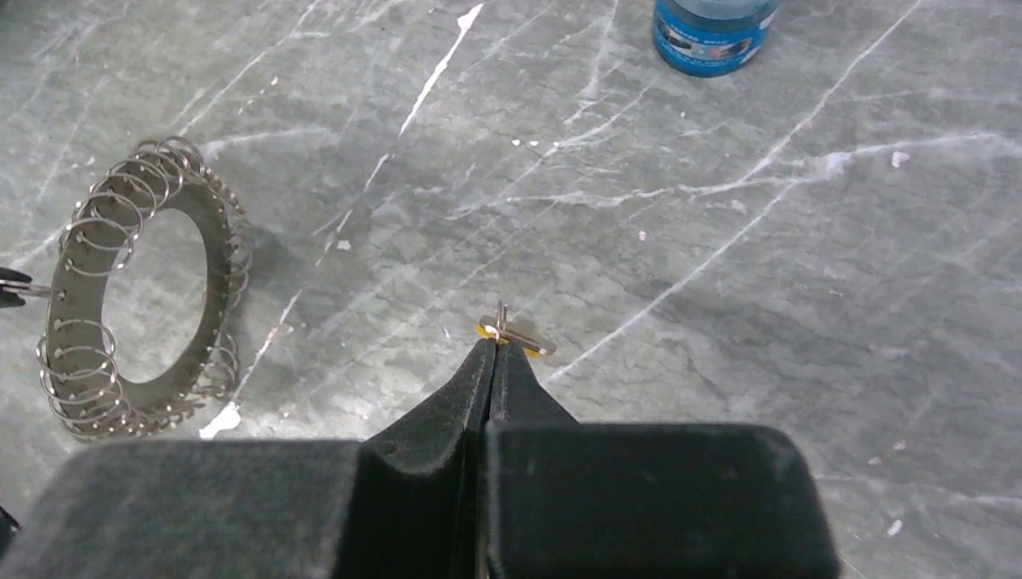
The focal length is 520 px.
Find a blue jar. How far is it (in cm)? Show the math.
Position in the image: (711, 33)
Endpoints: (653, 38), (764, 38)
Size in pixels = 764 - 653 = 111 px
Physical size ≈ 5.8 cm
Distance from the camera = focal length * physical size / size in pixels = 520 * 5.8 / 111 = 27.2 cm
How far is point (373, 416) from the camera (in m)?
0.299
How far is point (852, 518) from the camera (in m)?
0.254
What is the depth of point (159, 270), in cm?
33.8
